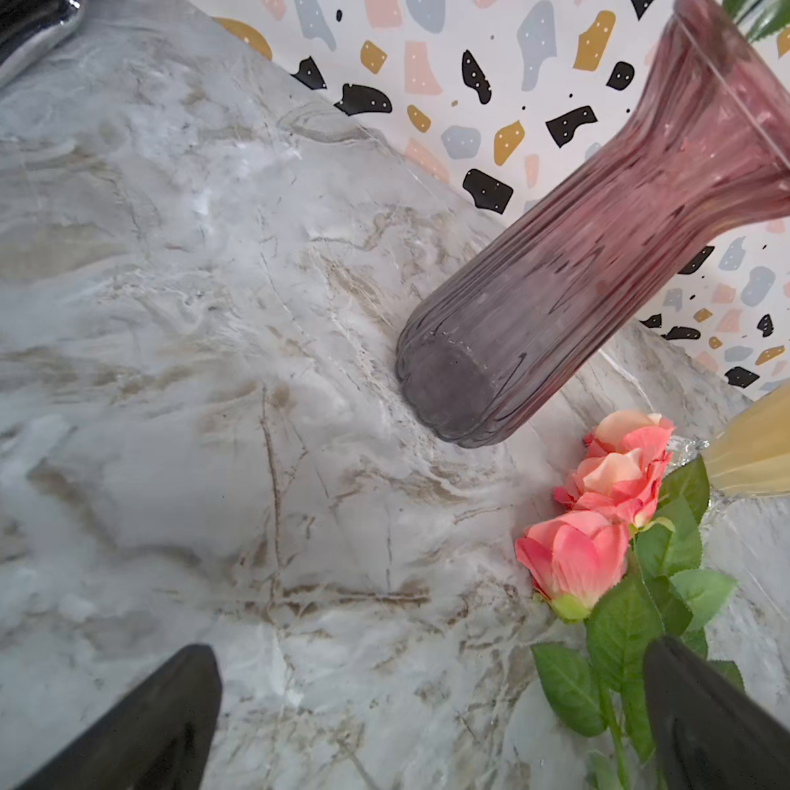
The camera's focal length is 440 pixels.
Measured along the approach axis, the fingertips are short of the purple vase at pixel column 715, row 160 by twelve centimetres.
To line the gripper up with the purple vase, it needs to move ten centimetres to the right.
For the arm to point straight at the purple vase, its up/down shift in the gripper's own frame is nine centimetres up.
